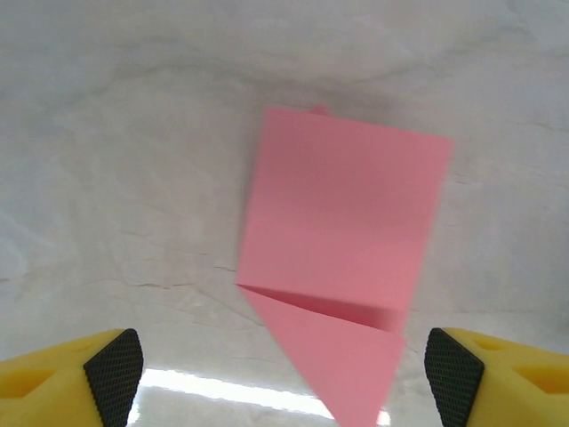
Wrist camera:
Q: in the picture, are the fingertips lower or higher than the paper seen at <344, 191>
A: lower
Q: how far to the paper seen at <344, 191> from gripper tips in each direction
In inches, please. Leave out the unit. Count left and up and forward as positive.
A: [-1.4, +0.0, +4.2]
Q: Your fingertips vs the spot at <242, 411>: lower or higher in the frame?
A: higher
